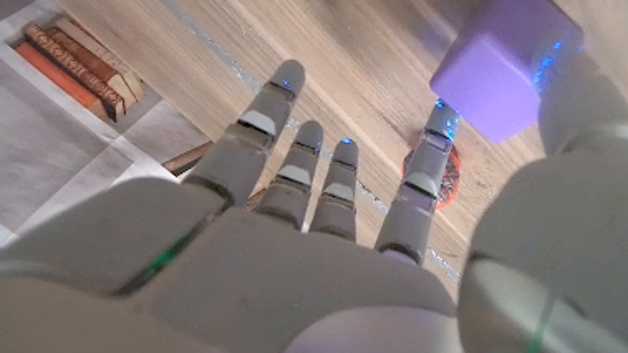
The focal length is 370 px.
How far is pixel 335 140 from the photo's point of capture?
0.341 metres

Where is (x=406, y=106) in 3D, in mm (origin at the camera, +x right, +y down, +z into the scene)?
(63, -43, 241)

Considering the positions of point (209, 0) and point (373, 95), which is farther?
point (209, 0)

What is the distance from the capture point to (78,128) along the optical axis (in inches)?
21.49

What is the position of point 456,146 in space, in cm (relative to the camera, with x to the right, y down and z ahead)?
(9.8, -1.9, 23.9)

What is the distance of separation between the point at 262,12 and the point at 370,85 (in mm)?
90

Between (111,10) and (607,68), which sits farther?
(111,10)

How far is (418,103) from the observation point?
9.09 inches

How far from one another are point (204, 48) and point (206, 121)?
0.579ft

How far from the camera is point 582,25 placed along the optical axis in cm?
12.9

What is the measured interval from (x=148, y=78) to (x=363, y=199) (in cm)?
34.0

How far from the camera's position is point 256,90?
0.368m

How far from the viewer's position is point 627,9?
115mm

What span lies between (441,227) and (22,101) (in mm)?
531

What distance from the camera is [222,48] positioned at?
1.133 ft

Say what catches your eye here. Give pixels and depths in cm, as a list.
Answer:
- purple cube (506, 80): 12.1 cm

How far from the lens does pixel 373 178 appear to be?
1.151ft

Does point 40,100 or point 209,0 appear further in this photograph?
point 40,100
